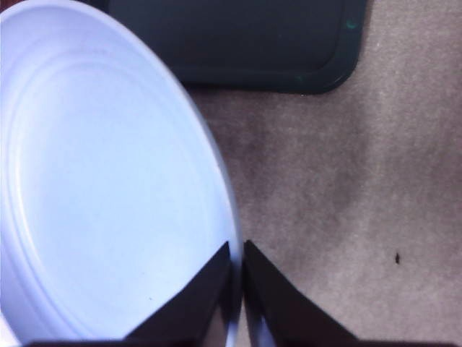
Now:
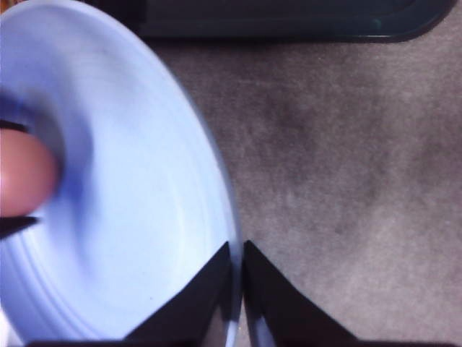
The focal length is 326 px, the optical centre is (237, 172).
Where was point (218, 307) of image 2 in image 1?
on the gripper
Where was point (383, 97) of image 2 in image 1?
[305, 136]
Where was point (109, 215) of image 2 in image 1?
[64, 232]
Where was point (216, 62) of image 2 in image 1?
hidden
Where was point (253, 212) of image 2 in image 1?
hidden
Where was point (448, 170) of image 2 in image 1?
[354, 193]
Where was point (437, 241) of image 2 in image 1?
[348, 251]
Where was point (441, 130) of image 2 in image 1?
[347, 162]
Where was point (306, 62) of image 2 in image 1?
[246, 106]
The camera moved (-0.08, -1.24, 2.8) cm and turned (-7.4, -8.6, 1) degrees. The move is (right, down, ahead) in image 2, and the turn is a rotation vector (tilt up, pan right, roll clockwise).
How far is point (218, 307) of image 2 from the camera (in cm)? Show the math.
In image 1: it moves with the camera, so can't triangulate
Estimated depth ≈ 7.9 cm
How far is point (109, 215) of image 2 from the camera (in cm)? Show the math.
In image 1: (64, 232)
Lens distortion: small
Without the rotation = (64, 232) rotated by (7.4, 8.6, -1) degrees = (125, 189)
Disparity in y = 189 − 215 = -26 px
Pixels from centre = 189 − 172 = 17 px
Depth = (focal length × move down − pixels from centre × move ahead) ÷ disparity = (326 × (-1.24) − 17 × 2.8) ÷ (-26) = (-404.24 − 47.6) ÷ (-26) = -451.84 ÷ (-26) = 17.4 cm
